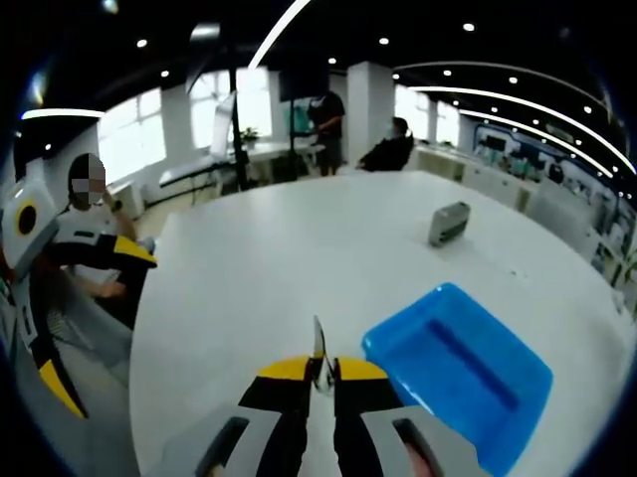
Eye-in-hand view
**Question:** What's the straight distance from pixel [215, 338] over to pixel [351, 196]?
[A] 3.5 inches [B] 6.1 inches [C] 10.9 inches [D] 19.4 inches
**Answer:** [D]

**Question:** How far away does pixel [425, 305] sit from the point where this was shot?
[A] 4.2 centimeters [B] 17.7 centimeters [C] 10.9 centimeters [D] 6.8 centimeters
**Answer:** [B]

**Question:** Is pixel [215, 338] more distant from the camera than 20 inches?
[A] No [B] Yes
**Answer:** [A]

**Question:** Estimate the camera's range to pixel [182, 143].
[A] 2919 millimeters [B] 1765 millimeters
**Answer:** [A]

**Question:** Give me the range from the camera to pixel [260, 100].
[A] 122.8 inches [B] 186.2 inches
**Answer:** [A]

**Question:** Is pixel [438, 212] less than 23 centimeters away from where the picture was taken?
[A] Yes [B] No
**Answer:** [B]

